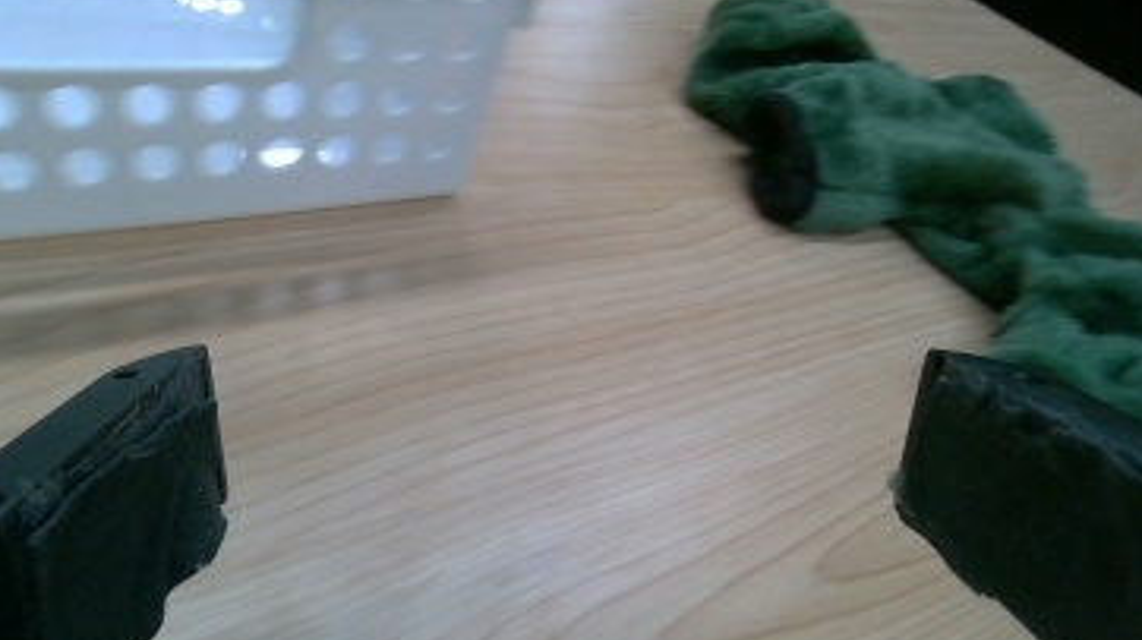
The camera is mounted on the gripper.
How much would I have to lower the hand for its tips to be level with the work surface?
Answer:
around 44 millimeters
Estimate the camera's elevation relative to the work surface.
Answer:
around 127 millimeters
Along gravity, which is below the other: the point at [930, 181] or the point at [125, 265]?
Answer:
the point at [125, 265]
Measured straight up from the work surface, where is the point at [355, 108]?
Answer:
around 35 millimeters
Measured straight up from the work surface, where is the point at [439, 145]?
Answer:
around 23 millimeters
